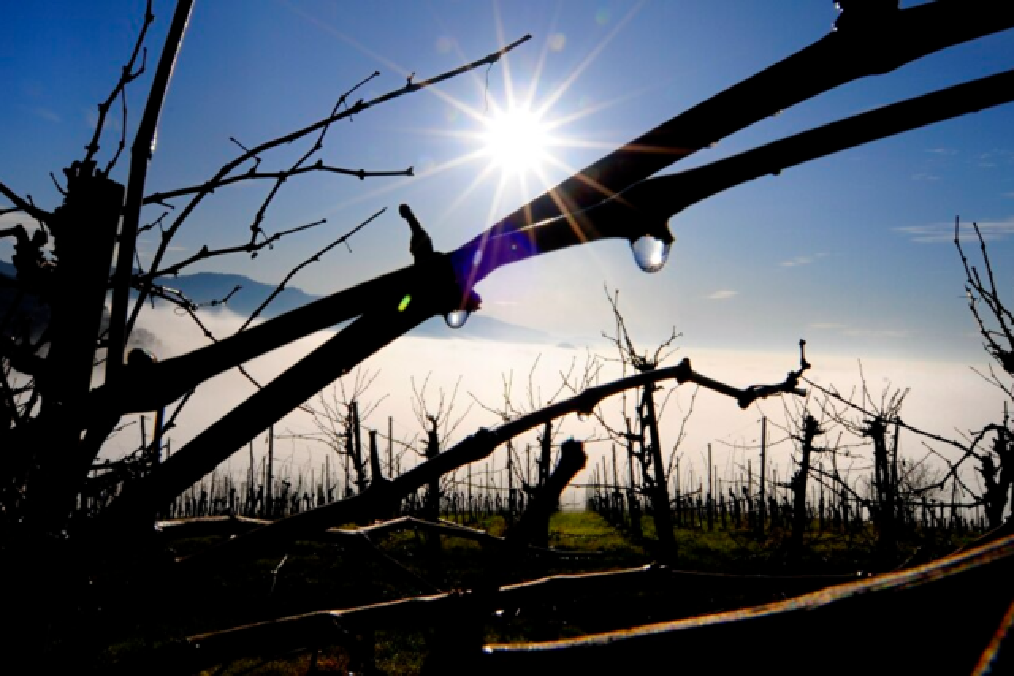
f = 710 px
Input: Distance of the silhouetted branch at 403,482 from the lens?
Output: 38.8 cm
